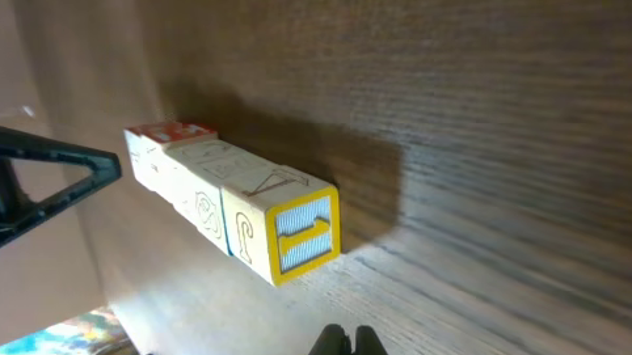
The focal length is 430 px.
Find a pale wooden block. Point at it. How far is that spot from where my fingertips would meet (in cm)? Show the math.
Where the fingertips would meet: at (345, 345), depth ≈ 9.5 cm
Pale wooden block: at (278, 202), depth ≈ 13.8 cm
Forward = object depth − fingertip depth = 13.8 − 9.5 = 4.3 cm
Right of the fingertips ≈ -2.2 cm
Down from the fingertips ≈ -3.1 cm
Straight-line distance = √(forward² + right² + down²) = √(4.3² + (-2.2)² + (-3.1)²) = 5.7 cm
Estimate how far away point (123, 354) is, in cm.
221.0
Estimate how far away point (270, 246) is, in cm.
13.8
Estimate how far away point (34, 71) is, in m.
0.701
